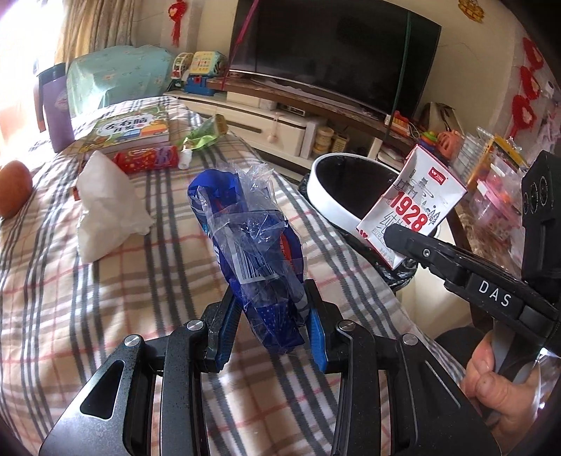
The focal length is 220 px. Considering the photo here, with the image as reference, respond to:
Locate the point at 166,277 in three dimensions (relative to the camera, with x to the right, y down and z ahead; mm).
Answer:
(-83, 38, 156)

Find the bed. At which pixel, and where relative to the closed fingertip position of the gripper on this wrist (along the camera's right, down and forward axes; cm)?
[105,298], offset (-12.7, 1.8, -0.5)

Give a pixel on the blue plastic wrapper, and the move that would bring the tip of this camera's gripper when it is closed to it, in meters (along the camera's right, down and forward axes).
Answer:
[245,246], offset (-0.010, -0.028, -0.039)

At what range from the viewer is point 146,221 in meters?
0.17

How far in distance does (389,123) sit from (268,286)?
1094mm

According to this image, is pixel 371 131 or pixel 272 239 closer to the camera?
pixel 272 239

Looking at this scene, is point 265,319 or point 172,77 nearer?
point 265,319

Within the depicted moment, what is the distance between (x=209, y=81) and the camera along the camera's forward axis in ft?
3.62

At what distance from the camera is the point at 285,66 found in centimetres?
104.9

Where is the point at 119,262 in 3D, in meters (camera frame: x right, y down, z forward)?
(-0.126, 0.027, 0.149)

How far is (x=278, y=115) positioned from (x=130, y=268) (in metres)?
1.16

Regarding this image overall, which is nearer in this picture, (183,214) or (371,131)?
(183,214)

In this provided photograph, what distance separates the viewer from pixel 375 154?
100.1 centimetres

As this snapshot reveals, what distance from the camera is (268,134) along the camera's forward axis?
1.15m

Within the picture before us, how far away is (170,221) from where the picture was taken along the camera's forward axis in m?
0.19

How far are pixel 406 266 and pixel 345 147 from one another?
1.04 m

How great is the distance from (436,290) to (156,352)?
73.7 centimetres

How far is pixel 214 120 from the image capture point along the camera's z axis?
12.86 inches

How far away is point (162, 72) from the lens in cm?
118.6
